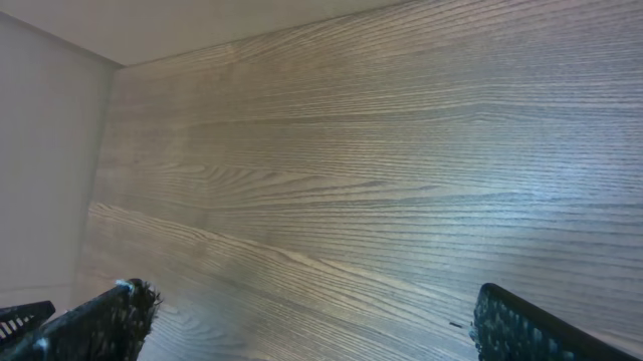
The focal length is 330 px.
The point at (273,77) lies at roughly 22.7 inches from the camera.
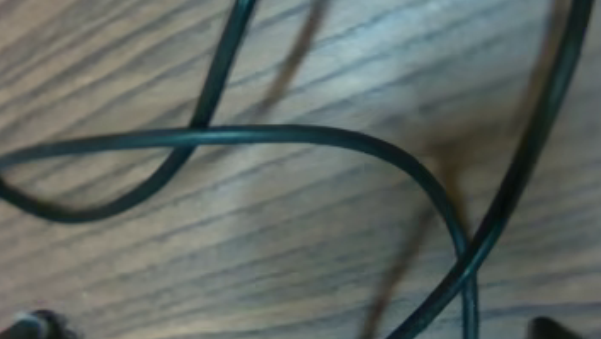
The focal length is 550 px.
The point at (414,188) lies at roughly 6.1 inches from the camera.
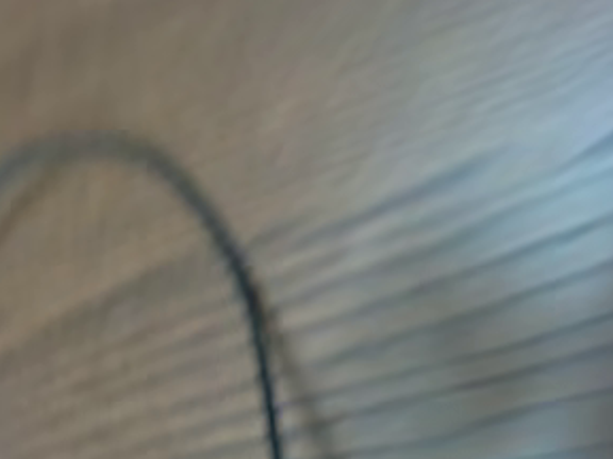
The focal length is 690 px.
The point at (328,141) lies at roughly 8.2 inches from the camera.
